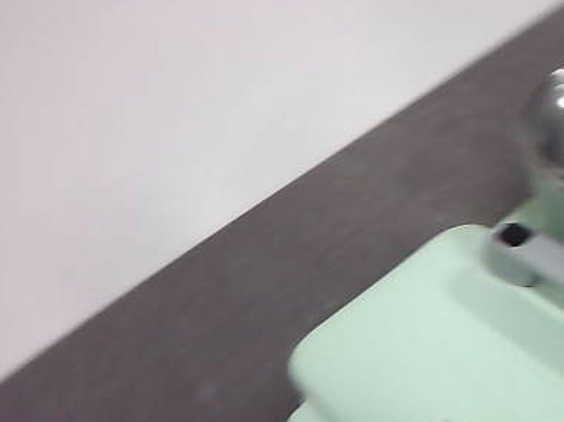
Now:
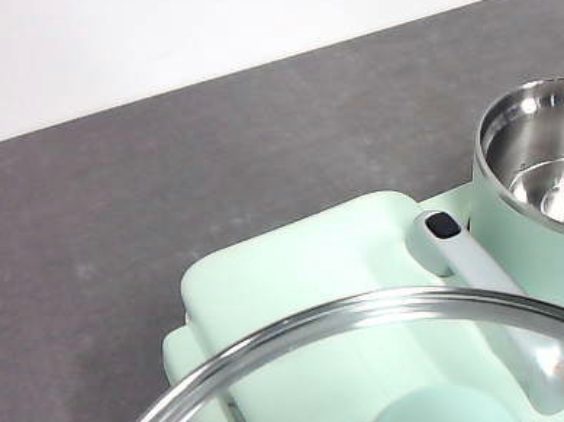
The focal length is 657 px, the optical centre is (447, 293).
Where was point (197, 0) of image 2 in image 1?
[247, 126]
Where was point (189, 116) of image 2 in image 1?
[266, 229]
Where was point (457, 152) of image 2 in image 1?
[517, 179]
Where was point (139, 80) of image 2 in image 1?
[217, 212]
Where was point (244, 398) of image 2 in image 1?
out of view
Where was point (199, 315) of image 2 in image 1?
[311, 391]
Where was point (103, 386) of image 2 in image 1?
out of view
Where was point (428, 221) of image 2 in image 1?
[499, 237]
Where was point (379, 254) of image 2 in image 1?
[463, 287]
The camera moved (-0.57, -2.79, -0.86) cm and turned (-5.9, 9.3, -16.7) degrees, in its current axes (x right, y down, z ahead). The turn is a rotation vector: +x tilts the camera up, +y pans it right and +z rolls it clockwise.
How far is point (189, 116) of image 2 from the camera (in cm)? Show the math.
In image 1: (266, 229)
Lens distortion: small
With the camera's turn undone = (266, 229) rotated by (5.9, -9.3, 16.7) degrees = (180, 85)
Parallax in y = 85 - 116 = -31 px
Pixels from centre = 85 - 293 = -208 px
Depth = (focal length · move down - pixels from centre · move ahead) / parallax = (657 · (-2.79) - (-208) · (-0.86)) / (-31) = (-1833.03 - 178.88) / (-31) = -2011.91 / (-31) = 64.9 cm
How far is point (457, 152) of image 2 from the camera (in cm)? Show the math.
In image 1: (517, 179)
Lens distortion: small
With the camera's turn undone = (517, 179) rotated by (5.9, -9.3, 16.7) degrees = (452, 120)
Parallax in y = 120 - 152 = -32 px
Pixels from centre = 120 - 293 = -173 px
Depth = (focal length · move down - pixels from centre · move ahead) / parallax = (657 · (-2.79) - (-173) · (-0.86)) / (-32) = (-1833.03 - 148.78) / (-32) = -1981.81 / (-32) = 61.9 cm
